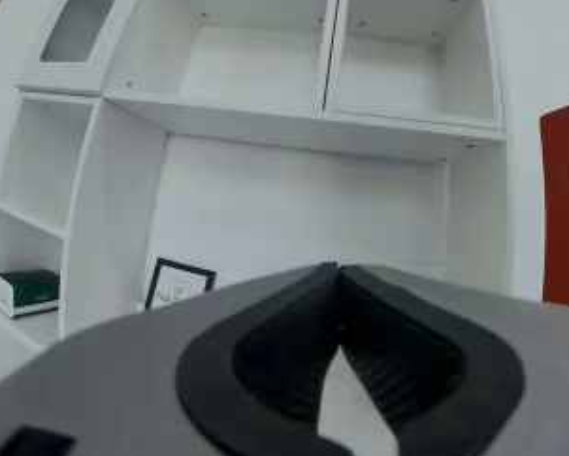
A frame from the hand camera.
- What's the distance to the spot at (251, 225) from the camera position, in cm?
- 67.0 centimetres
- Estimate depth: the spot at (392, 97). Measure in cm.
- 58.9 centimetres
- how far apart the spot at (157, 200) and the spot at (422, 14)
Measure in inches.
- 30.4 inches
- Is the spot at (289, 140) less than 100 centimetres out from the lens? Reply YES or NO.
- YES
